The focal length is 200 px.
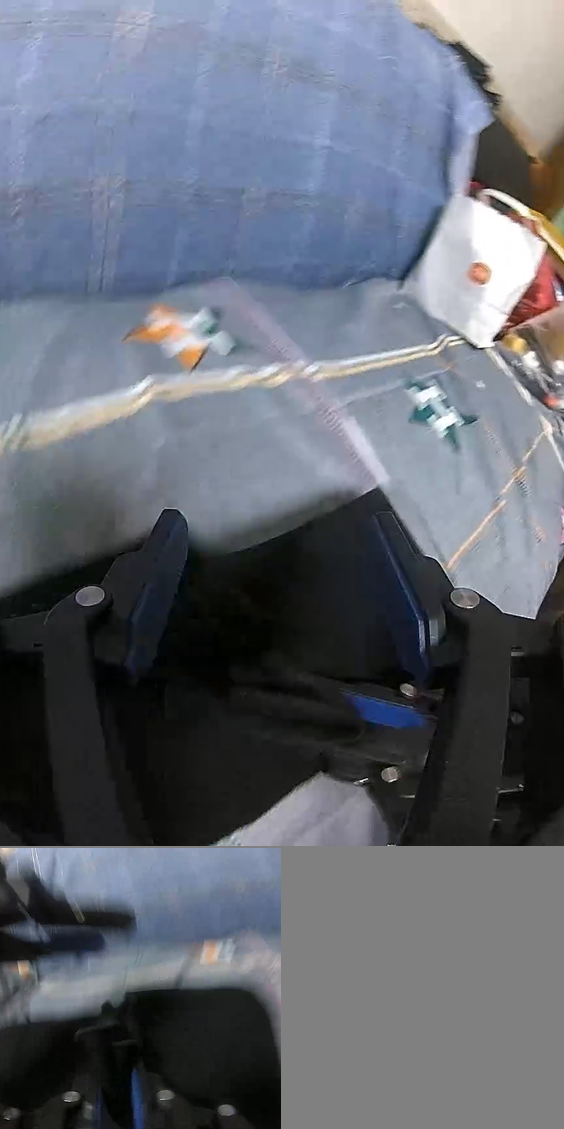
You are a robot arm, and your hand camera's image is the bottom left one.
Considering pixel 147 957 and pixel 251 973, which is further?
pixel 147 957

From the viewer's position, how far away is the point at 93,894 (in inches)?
16.56

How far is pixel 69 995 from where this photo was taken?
347 mm

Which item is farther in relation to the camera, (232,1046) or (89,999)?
(89,999)

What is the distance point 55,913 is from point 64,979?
1.168 ft

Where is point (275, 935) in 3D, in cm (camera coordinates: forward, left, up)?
(32.6, -27.7, 11.3)

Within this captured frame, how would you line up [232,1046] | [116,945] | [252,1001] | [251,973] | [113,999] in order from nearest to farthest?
[232,1046]
[252,1001]
[251,973]
[113,999]
[116,945]

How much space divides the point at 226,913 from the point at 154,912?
156 millimetres

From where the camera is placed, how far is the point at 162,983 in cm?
28.2

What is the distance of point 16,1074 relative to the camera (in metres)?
0.20

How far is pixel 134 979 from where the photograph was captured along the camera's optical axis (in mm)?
315

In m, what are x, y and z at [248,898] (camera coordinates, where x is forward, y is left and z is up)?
(0.341, -0.229, 0.188)

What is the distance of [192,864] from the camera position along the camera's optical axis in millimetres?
347

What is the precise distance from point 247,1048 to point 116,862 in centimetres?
43.3

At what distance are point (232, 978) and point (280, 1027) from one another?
97 millimetres

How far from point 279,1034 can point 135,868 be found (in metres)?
0.40

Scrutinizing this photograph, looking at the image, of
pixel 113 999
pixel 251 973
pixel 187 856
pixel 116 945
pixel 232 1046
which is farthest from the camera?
pixel 116 945

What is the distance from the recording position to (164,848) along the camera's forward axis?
0.35m

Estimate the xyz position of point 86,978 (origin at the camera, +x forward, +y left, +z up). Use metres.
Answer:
(0.384, 0.107, 0.021)

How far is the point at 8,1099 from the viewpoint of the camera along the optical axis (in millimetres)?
166

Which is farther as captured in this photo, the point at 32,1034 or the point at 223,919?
the point at 223,919

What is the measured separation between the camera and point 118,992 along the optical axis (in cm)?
30.2
